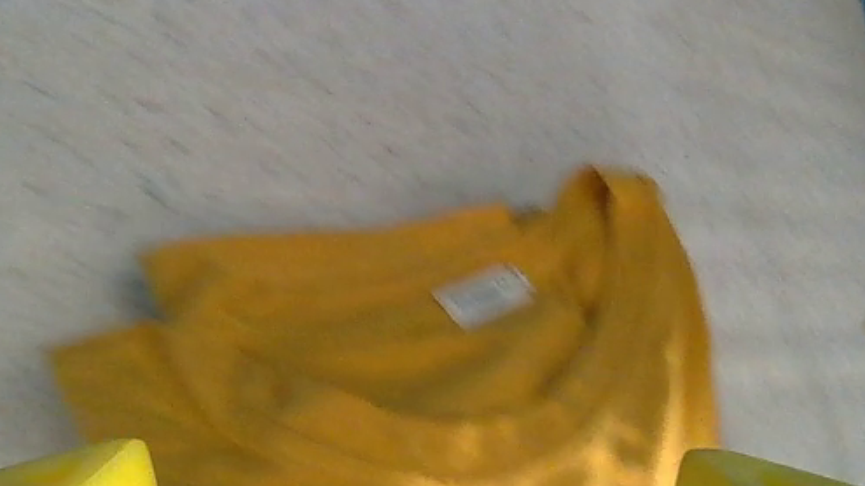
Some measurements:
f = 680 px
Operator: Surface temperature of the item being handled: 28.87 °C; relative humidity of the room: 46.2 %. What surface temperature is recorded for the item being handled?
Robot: The recorded surface temperature is 28.87 °C.
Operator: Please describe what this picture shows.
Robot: A crumpled mustard-yellow garment with a white label lies on a pale surface, with two bright yellow gripper tips visible at the lower edge.
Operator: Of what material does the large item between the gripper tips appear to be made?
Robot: Fabric
Operator: What forward advance puts the fingertips level with the t-shirt located at (422, 427)? Tell me briefly.
Robot: Estimated 90 mm.
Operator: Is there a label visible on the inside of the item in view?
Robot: Yes, there is.
